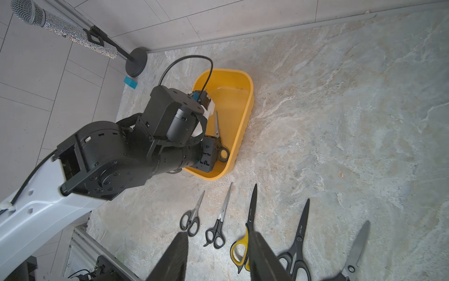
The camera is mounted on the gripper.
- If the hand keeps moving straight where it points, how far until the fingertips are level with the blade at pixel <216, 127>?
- 358 mm.
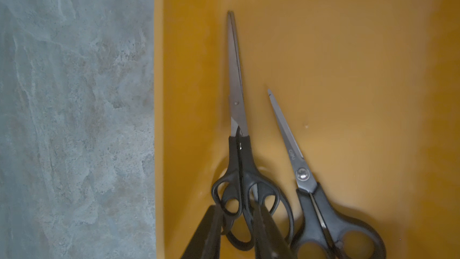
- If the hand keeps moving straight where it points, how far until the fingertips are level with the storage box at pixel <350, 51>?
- 62 mm.
